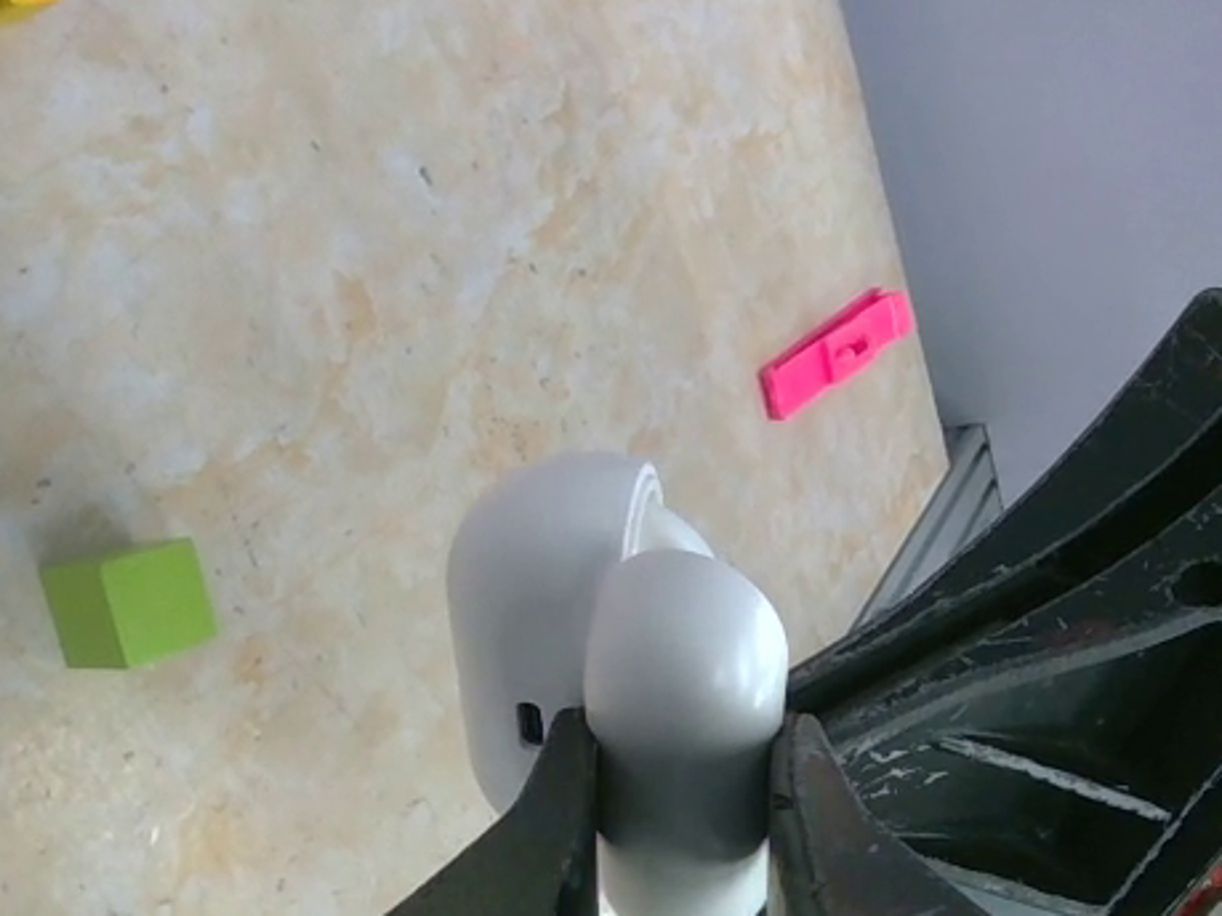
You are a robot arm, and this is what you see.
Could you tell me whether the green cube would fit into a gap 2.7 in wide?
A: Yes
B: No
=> A: Yes
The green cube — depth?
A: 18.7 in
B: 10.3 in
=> B: 10.3 in
